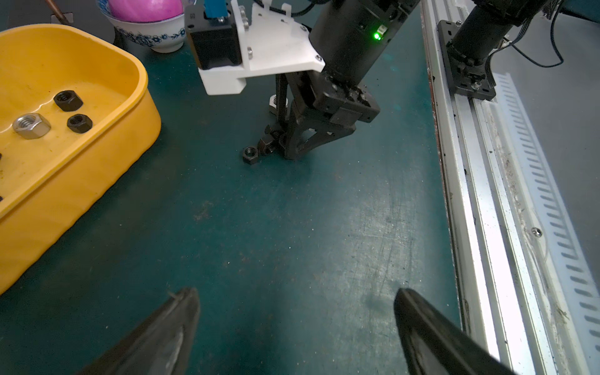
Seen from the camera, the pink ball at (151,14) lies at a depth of 0.240 m.
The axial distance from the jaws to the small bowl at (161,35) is 0.250 m.
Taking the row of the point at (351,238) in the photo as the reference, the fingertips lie below it.
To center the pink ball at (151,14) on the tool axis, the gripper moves 0.167 m to the left and 0.140 m up.
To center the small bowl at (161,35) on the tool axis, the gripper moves 0.169 m to the left and 0.123 m up.
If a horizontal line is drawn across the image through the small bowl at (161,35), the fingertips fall below it.
